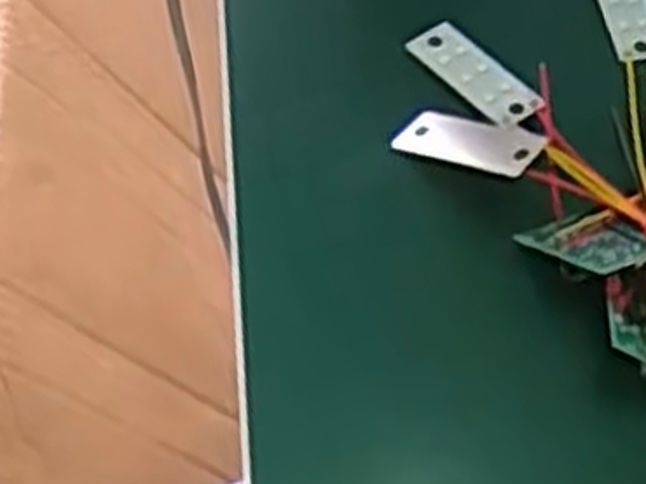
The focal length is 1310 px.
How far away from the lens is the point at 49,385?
633mm

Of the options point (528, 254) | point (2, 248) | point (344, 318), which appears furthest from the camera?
point (2, 248)

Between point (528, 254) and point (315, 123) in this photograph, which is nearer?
point (528, 254)

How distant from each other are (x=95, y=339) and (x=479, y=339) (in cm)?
34.5

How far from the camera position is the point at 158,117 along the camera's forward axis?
79.3cm

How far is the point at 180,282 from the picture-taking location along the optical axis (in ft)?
2.451

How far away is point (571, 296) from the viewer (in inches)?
13.42

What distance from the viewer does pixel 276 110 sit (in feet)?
1.315

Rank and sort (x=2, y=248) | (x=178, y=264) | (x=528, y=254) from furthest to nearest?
1. (x=178, y=264)
2. (x=2, y=248)
3. (x=528, y=254)

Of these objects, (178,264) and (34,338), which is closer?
(34,338)

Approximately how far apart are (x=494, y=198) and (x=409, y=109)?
0.045m

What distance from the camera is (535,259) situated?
1.138 feet

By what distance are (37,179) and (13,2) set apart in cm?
10.4

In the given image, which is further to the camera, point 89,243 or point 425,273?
point 89,243

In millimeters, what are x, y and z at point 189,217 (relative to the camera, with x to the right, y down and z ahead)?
(-77, -15, 777)

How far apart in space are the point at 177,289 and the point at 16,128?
0.136 m

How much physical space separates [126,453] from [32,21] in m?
0.233

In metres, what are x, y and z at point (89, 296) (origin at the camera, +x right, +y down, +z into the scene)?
(-0.116, 0.026, 0.676)

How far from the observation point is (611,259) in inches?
12.82

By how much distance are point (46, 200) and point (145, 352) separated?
0.096m

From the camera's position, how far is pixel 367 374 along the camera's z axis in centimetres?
38.8

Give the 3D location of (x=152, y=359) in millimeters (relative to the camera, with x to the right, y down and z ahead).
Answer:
(-88, 60, 703)

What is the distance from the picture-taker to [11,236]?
63.3 cm
